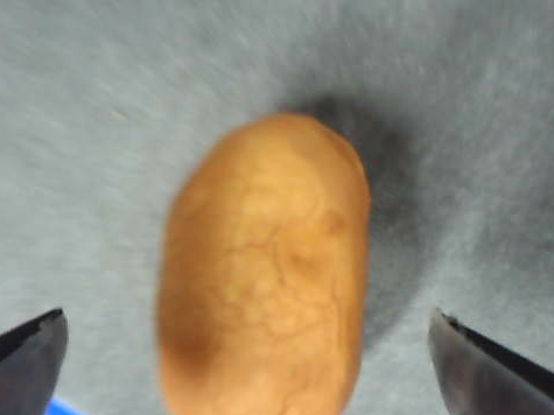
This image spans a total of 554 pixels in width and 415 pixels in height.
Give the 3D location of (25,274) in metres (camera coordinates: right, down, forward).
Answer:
(-0.093, 0.025, 0.192)

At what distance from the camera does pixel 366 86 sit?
16.3cm

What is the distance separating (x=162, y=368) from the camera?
134 mm

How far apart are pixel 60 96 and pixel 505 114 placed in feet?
0.473

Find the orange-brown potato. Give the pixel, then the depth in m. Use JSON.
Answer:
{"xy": [266, 295], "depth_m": 0.120}

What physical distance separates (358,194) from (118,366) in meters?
0.114

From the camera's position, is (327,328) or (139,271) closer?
(327,328)

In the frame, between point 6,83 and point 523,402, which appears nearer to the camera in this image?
point 523,402

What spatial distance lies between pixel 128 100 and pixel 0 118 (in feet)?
0.164

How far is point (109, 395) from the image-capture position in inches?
7.54

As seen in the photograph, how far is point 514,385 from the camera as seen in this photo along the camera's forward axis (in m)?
0.100

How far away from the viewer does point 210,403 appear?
0.396 feet

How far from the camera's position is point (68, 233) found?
0.187 metres

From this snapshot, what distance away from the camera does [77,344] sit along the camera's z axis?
19.1 cm

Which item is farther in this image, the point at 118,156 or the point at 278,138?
the point at 118,156

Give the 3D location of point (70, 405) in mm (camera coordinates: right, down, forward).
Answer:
(-78, 75, 195)

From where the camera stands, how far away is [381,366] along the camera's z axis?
172mm

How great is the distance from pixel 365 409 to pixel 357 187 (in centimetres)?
8.3
